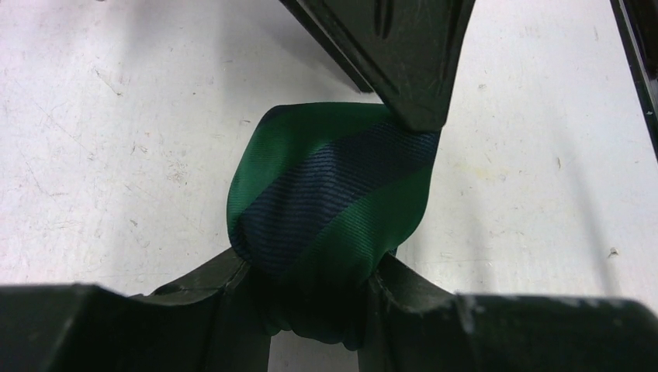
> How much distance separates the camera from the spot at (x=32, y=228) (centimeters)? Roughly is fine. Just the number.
15
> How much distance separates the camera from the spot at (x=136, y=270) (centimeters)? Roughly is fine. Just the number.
15
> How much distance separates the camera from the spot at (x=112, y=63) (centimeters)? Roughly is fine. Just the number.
18
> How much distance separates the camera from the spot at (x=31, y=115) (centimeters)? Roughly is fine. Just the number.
17
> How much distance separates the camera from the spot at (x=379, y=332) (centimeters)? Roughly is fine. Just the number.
7
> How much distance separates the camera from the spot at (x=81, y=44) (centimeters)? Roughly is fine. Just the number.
18
